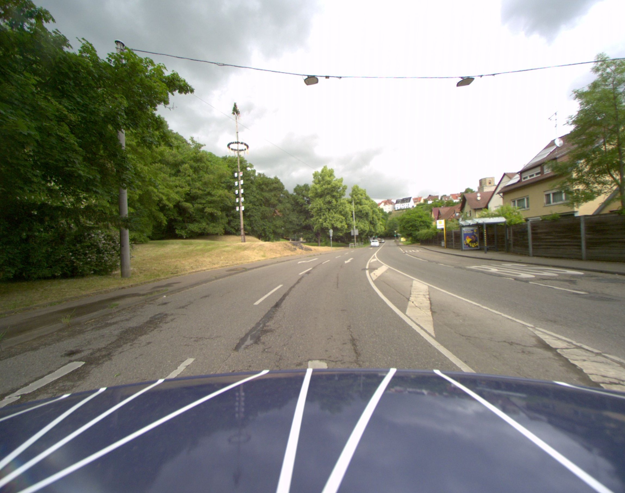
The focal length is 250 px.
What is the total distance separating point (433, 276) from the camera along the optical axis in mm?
10958

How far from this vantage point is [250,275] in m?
12.8

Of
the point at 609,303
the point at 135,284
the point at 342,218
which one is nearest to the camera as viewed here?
the point at 609,303

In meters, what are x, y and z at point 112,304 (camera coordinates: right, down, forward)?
(-5.70, 1.66, 6.99)

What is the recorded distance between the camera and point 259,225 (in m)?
49.2

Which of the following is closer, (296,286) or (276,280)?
(296,286)

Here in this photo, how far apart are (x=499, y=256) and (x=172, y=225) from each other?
4849cm

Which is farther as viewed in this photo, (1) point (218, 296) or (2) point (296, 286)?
(2) point (296, 286)

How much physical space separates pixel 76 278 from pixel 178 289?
186 inches

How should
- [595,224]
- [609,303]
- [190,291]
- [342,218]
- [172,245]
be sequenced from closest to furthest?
1. [609,303]
2. [190,291]
3. [595,224]
4. [172,245]
5. [342,218]

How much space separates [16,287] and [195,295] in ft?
22.0

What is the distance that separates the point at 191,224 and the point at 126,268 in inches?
1137

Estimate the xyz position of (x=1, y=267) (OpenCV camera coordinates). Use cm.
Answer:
(-761, 52, 597)

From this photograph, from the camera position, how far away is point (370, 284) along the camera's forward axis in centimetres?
945

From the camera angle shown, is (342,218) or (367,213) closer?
(342,218)

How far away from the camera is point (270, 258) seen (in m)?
22.8

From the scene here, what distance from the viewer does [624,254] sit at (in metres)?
9.94

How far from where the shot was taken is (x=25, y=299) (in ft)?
23.4

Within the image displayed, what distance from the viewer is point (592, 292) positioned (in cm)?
702

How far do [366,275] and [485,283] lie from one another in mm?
4571

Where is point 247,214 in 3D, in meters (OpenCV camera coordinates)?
(-12.22, -6.06, 46.39)

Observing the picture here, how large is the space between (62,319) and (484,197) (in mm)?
59744

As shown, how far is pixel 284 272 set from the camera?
1398cm
